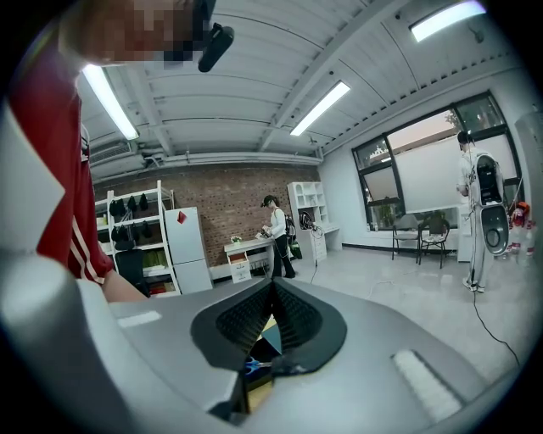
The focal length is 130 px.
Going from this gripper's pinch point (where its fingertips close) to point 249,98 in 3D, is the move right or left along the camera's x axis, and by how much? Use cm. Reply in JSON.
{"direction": "left", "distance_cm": 33.3}

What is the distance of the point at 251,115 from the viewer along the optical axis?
1.796 meters

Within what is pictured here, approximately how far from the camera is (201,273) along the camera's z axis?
175.7cm

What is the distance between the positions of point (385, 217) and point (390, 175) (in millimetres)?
954

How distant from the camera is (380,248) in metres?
2.330

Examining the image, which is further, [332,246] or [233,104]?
[332,246]

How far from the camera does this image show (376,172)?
7.930ft

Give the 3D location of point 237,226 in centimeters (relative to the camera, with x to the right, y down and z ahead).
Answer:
(-75.6, 25.1, 263.9)

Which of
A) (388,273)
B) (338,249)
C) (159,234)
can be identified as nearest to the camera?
(388,273)

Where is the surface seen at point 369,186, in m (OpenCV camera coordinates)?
(2.311, -0.698, 2.642)

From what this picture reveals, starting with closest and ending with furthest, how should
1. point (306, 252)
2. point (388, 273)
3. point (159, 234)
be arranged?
point (388, 273)
point (159, 234)
point (306, 252)

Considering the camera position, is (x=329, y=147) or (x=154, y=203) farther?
(x=329, y=147)

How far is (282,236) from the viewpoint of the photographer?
1.946 m

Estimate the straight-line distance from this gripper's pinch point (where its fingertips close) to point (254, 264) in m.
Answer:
2.642

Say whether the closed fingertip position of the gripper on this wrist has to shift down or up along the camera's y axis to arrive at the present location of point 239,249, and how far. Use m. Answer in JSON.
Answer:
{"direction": "down", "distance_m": 0.533}

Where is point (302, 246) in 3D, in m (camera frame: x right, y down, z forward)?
(0.658, 0.723, 2.862)

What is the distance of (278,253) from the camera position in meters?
2.014

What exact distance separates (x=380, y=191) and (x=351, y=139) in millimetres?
1386

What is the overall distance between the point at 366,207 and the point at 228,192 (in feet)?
10.580

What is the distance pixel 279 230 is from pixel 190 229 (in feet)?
4.491

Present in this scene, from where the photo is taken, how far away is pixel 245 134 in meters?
2.287

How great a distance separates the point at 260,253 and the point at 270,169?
1.995 meters

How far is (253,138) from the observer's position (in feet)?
8.121

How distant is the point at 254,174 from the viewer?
286.6 cm

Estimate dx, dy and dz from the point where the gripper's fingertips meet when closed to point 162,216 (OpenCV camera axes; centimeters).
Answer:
(-162.0, -2.8, 142.2)

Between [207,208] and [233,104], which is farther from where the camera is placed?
[207,208]

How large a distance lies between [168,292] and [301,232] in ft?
9.263
